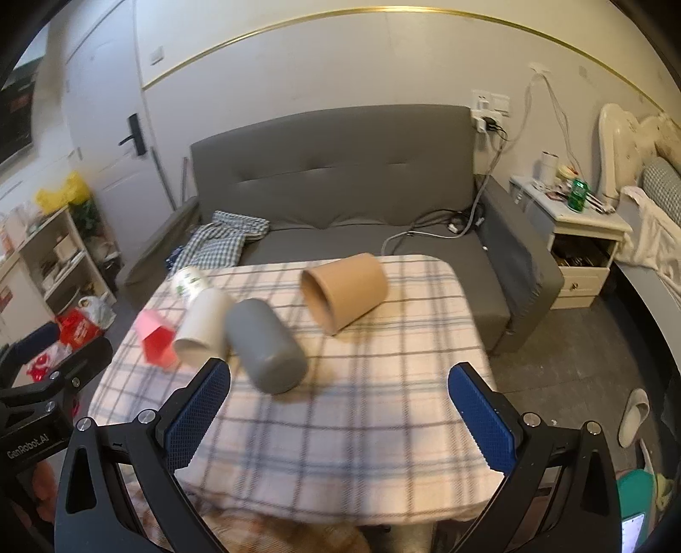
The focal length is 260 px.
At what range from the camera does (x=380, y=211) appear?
0.935 metres

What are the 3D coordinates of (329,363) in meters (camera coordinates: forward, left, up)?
(0.302, 0.013, -0.092)

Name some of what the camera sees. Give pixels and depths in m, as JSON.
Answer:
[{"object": "grey sofa", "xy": [341, 170], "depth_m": 0.886}, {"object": "brown cup", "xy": [347, 296], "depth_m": 0.295}, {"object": "grey cup", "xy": [266, 347], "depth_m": 0.252}, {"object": "worktop", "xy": [383, 426], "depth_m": 0.233}, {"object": "red cup", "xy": [158, 338], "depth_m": 0.306}, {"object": "white cup", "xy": [204, 326], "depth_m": 0.286}]

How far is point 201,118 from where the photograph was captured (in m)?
0.895

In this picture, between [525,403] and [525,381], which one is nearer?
[525,403]

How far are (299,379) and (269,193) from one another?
2.858 ft

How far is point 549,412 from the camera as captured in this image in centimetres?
57.3

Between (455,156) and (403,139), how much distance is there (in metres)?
0.195

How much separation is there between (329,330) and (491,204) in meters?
0.717

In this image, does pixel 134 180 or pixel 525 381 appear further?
pixel 134 180

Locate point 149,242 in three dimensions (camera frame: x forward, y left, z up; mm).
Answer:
(846, 774, 175)

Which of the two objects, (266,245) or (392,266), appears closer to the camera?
(392,266)

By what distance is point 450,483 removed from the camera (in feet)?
0.566

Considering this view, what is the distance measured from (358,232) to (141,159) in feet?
4.287

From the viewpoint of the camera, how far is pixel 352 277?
30.5cm

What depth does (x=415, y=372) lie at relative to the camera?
0.908ft

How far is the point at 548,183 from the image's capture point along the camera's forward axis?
75.8cm

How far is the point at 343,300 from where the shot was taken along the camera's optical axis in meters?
0.293
